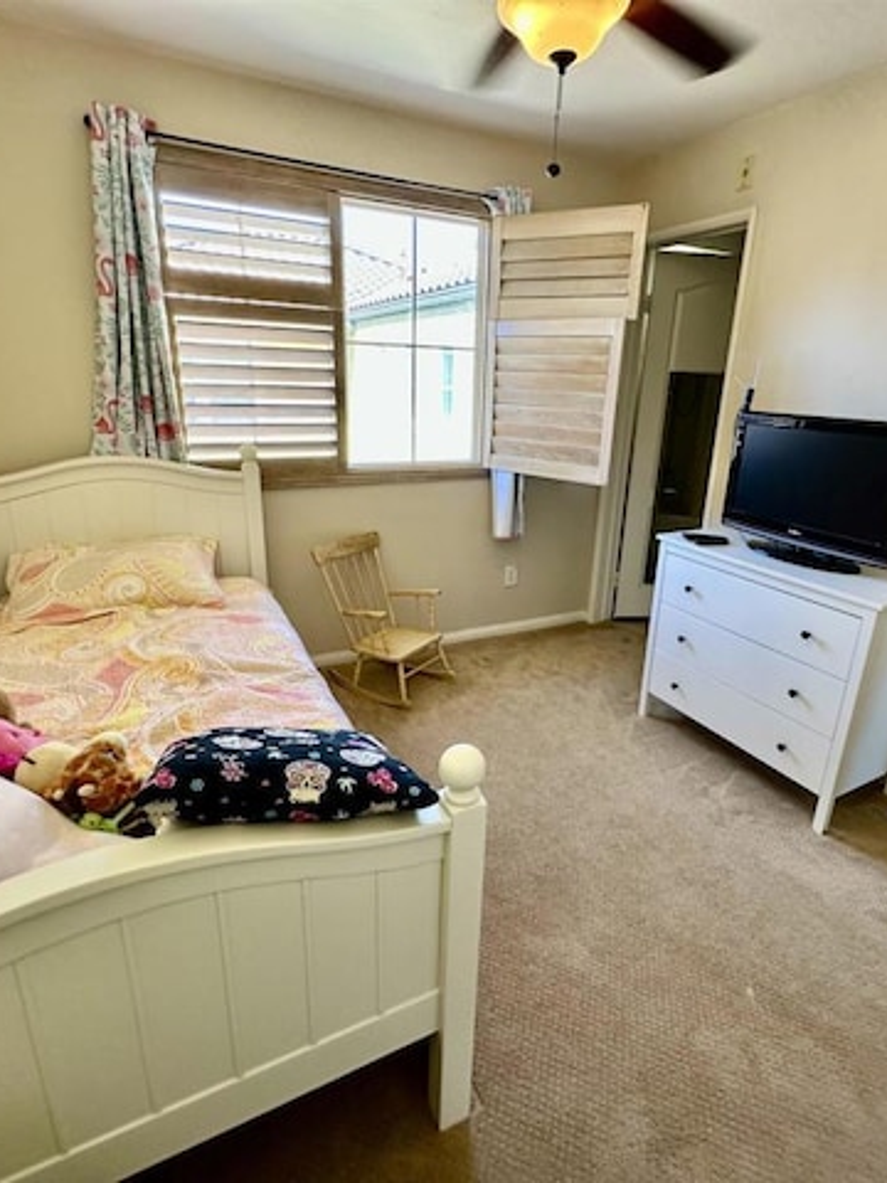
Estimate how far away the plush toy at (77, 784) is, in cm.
110.8
